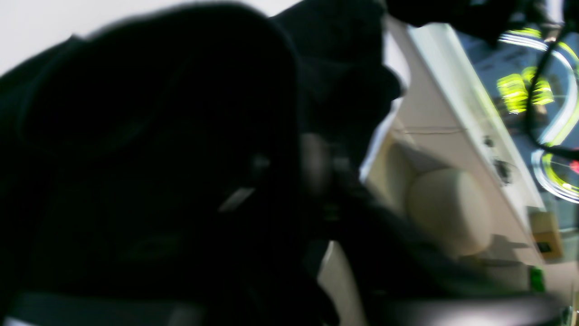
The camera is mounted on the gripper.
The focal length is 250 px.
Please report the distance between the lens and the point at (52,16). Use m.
0.139
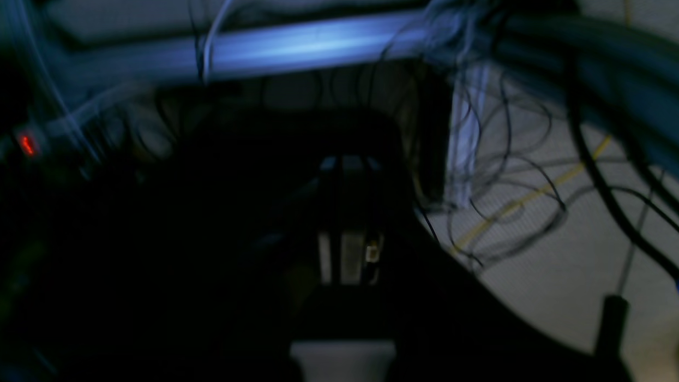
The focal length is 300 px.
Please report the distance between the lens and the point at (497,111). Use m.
0.645
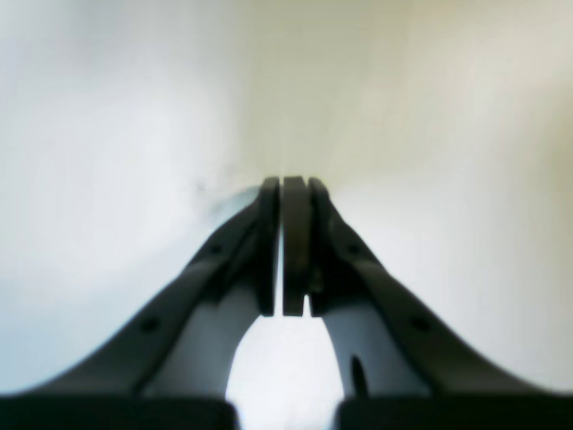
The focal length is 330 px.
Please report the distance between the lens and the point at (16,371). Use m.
0.134
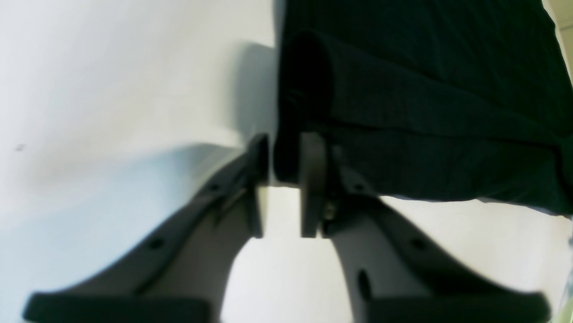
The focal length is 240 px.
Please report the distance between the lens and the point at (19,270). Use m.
0.083
